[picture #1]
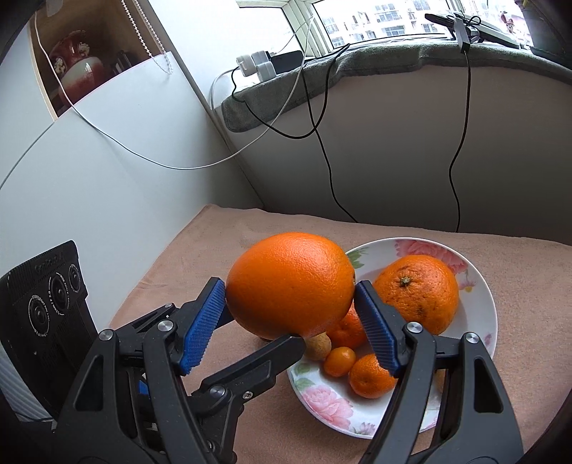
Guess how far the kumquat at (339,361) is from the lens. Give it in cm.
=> 14.0
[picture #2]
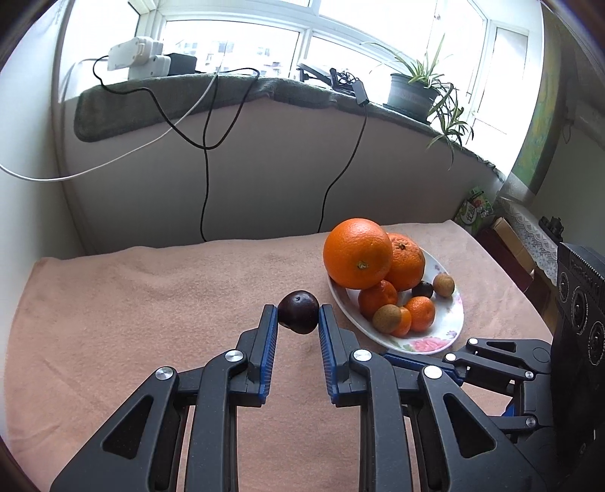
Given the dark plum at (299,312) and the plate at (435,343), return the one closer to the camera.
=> dark plum
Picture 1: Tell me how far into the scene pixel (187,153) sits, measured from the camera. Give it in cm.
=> 44.7
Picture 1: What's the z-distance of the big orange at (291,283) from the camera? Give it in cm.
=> 9.8
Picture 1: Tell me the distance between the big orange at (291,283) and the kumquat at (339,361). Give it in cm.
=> 9.5
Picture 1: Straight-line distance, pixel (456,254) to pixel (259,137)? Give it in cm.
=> 42.0
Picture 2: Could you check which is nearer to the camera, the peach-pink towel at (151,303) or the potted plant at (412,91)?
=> peach-pink towel
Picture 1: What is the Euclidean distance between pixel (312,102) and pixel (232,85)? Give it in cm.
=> 28.3
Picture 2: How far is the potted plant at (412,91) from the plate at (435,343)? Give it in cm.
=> 56.9
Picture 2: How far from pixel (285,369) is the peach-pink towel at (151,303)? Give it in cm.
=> 13.7
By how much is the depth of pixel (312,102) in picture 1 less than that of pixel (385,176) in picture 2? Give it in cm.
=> 17.4
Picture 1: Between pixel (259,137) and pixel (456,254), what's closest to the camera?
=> pixel (456,254)
